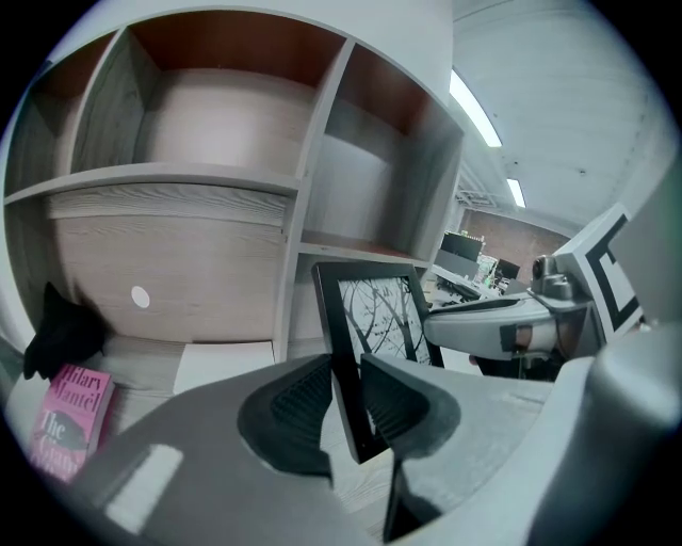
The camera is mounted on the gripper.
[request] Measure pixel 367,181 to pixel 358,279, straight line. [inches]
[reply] 10.4
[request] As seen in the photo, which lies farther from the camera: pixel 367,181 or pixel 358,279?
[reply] pixel 367,181
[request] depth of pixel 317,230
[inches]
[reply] 11.9
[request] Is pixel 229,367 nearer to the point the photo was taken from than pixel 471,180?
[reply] yep
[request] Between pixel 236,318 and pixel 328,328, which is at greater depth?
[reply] pixel 236,318
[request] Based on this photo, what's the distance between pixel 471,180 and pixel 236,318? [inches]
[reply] 178.3
